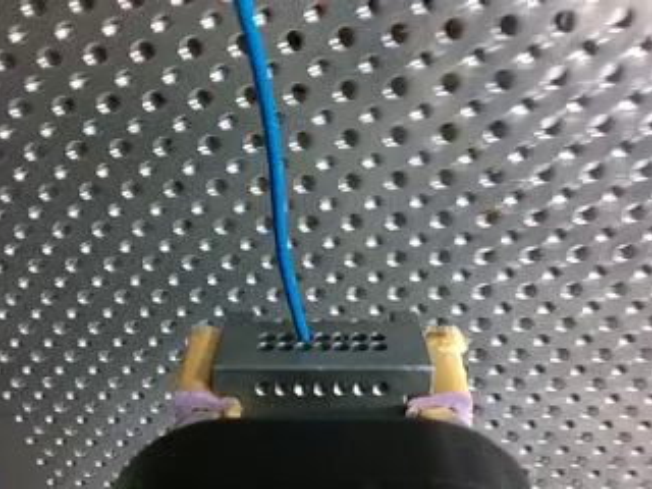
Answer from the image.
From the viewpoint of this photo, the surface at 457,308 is 0.304 meters away.
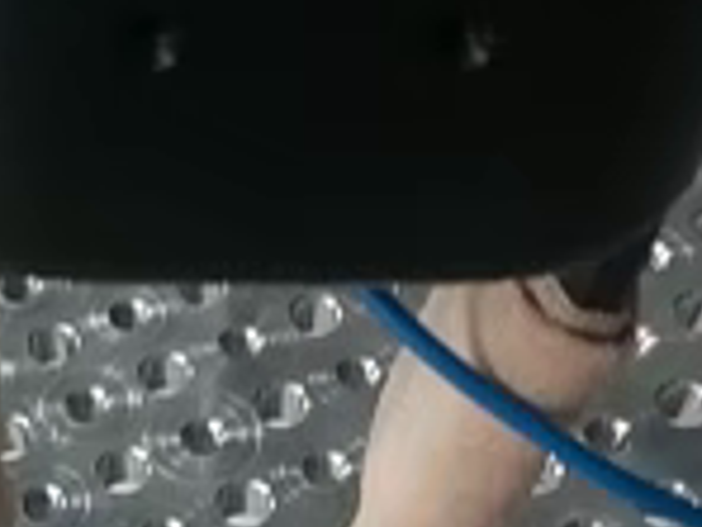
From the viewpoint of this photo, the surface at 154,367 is 0.237 meters away.
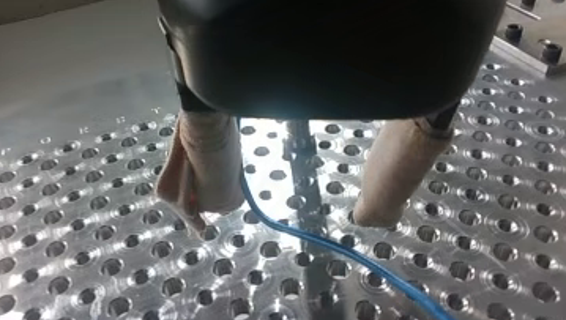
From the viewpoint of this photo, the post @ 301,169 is 0.227 meters away.
